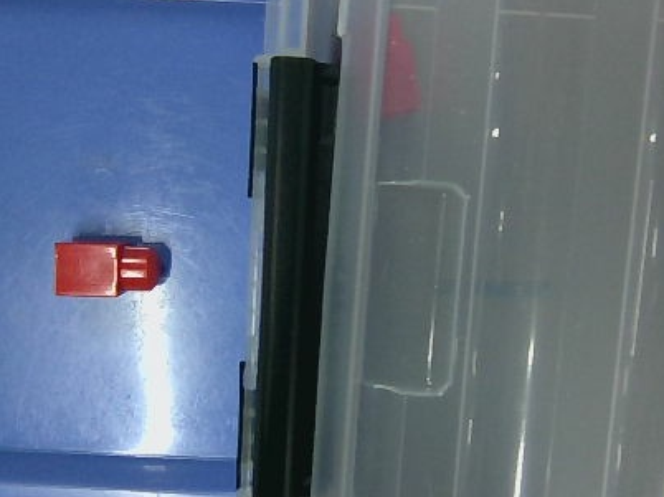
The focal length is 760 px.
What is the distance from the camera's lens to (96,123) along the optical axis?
1.517 feet

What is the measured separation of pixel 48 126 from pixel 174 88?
3.14 inches

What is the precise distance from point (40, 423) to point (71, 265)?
113 millimetres

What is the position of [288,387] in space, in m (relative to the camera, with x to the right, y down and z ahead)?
(-0.017, 0.054, 0.299)

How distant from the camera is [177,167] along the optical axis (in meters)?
0.465

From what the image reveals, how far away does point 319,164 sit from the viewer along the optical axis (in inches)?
11.67

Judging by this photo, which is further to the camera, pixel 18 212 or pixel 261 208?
pixel 18 212

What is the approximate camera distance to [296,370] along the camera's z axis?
299 mm

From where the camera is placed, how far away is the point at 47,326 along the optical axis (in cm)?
47.2

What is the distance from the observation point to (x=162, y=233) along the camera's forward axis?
0.469m

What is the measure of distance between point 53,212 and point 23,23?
11.4 centimetres

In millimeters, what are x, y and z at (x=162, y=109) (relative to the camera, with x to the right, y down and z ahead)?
(-102, -84, 462)

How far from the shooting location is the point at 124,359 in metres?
0.475

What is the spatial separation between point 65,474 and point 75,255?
139 mm

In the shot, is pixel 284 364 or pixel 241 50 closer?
pixel 284 364

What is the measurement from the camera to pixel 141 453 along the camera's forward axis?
481 mm

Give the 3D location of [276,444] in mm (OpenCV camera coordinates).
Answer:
(-22, 77, 299)

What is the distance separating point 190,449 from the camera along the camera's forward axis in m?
0.481

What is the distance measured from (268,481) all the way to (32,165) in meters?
0.268

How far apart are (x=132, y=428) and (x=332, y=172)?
263 mm

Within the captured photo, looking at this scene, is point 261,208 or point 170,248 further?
point 170,248
